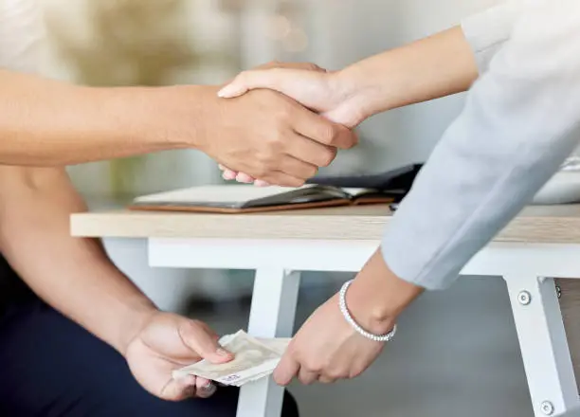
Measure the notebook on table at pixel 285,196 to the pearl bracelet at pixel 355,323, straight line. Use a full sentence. Measured in 3D, the distance from the notebook on table at pixel 285,196 to the pearl bracelet at pixel 355,323 is 0.25 m.
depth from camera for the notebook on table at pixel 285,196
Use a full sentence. The notebook on table at pixel 285,196 has a depth from the camera of 1.35 m.
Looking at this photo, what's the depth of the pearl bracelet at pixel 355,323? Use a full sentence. The camera is separated from the pearl bracelet at pixel 355,323 by 1.14 m.
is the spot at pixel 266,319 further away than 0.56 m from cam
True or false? true
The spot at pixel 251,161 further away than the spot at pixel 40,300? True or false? false
